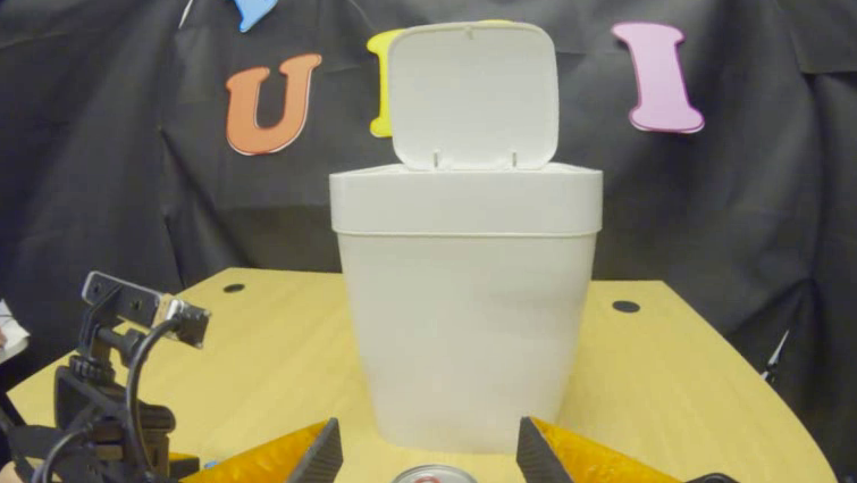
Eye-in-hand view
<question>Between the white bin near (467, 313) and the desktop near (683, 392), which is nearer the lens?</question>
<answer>The white bin.</answer>
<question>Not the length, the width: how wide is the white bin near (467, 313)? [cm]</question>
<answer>18.0 cm.</answer>
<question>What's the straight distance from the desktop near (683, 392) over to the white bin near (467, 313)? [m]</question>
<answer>0.341 m.</answer>
